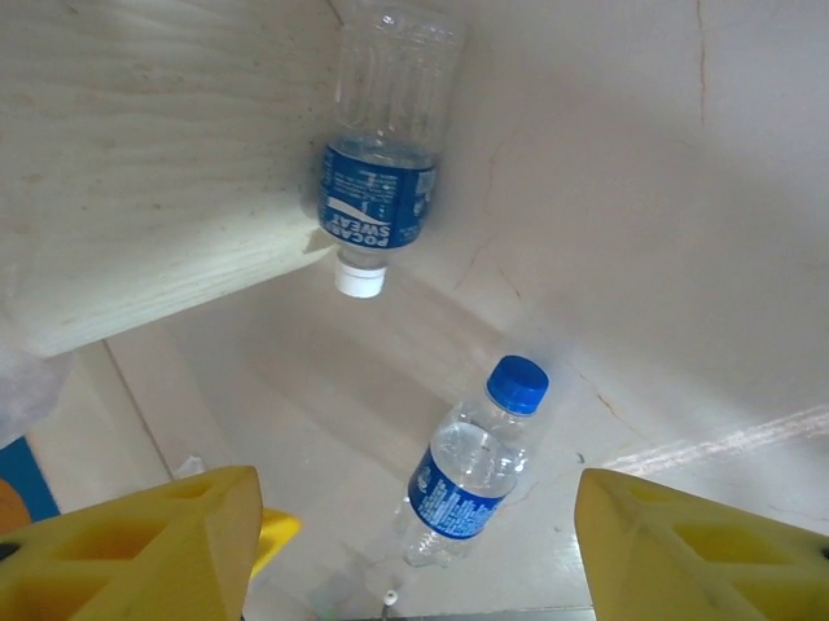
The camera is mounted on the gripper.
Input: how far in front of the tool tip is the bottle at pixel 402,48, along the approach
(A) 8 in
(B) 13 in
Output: (A) 8 in
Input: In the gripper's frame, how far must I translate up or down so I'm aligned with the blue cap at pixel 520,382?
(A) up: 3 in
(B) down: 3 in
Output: (B) down: 3 in
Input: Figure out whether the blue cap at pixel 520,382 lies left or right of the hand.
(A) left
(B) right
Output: (B) right
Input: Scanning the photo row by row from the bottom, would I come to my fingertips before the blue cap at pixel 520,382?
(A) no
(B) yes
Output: (B) yes
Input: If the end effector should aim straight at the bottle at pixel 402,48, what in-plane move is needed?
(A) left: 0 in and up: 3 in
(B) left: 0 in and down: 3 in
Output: (A) left: 0 in and up: 3 in
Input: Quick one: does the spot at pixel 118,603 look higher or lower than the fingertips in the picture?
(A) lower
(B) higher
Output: (A) lower
